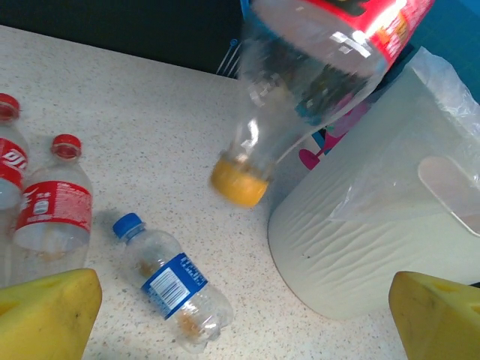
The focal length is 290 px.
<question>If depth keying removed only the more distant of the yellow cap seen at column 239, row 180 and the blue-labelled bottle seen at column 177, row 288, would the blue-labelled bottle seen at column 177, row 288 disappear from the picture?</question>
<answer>Yes</answer>
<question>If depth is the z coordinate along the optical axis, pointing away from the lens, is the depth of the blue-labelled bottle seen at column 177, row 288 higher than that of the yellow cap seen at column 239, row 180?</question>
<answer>Yes</answer>
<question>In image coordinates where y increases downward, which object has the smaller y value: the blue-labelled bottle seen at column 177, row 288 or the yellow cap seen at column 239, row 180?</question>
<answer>The yellow cap</answer>
